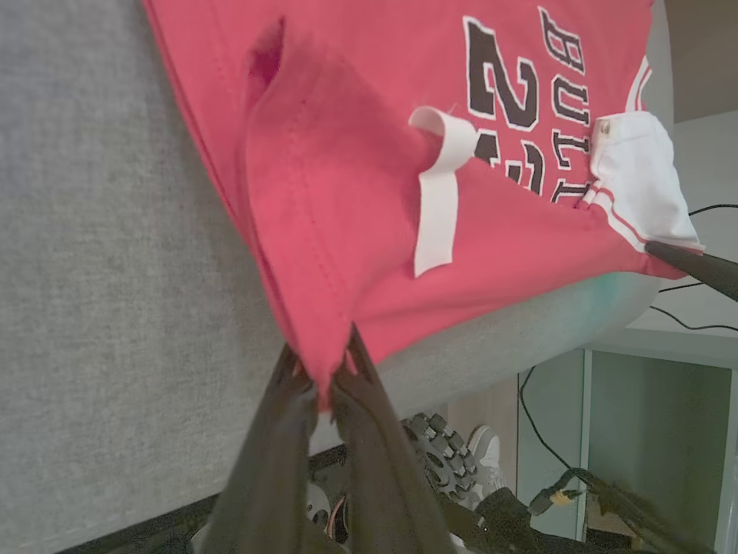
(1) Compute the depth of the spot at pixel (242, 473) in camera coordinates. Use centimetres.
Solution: Approximately 5.9 cm.
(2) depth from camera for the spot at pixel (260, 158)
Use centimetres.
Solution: Approximately 9.2 cm.
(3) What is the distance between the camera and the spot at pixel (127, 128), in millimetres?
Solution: Approximately 100 mm.
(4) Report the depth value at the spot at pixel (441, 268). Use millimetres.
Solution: Approximately 154 mm.
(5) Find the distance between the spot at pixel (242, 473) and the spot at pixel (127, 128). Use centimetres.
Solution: Approximately 9.8 cm.
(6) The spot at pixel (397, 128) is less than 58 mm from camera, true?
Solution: No.
